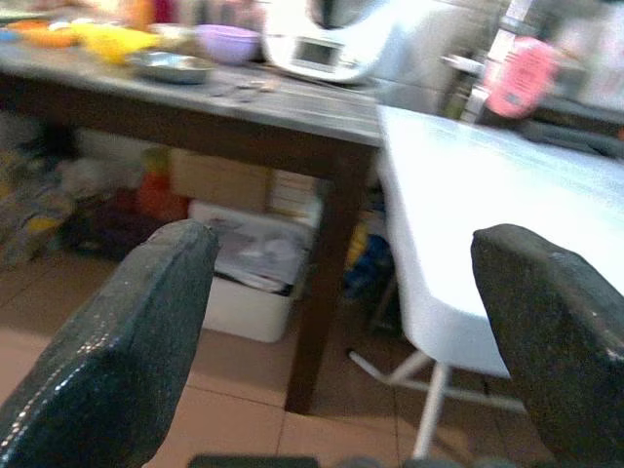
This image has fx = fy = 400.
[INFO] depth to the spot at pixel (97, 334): 58 millimeters
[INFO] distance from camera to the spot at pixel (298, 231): 1184 millimeters
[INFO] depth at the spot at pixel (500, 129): 880 millimeters
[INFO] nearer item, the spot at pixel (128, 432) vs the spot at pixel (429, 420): the spot at pixel (128, 432)
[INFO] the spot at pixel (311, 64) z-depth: 932 millimeters
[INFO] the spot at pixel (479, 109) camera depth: 880 millimeters
